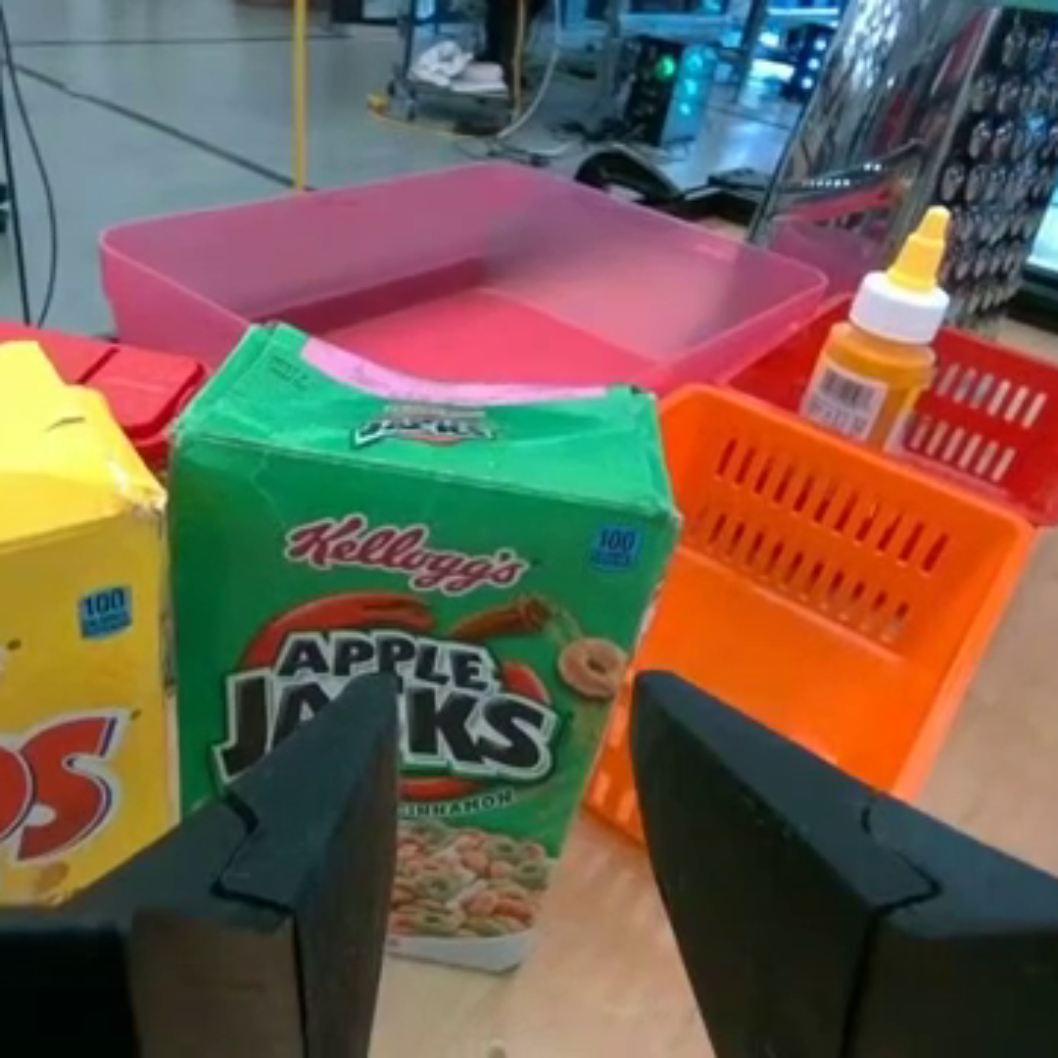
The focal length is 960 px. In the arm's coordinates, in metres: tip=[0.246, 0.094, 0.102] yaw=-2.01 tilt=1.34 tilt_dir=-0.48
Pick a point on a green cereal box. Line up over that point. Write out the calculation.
Green cereal box: pixel (430, 648)
Going straight down, the gripper lands: below the picture
Offset right in the picture: about -0.005 m
Offset up in the picture: about 0.033 m
Picture right, in the arm's axes = (cos(yaw), sin(yaw)) = (cos(-2.01), sin(-2.01)) = (-0.425, -0.905)
Picture up, in the arm's axes = (-sin(yaw), cos(yaw)) = (0.905, -0.425)
Move = offset right * picture right + offset up * picture up = -0.005 * (-0.425, -0.905) + 0.033 * (0.905, -0.425) = (0.032, -0.010) m
Goal = tip + move = (0.246, 0.094) + (0.032, -0.010) = (0.278, 0.084) m
Distance to move = sqrt(0.032^2 + (-0.010)^2) = 0.034 m
Lined up already (within 0.02 m)? 0.034 >= 0.02, so no
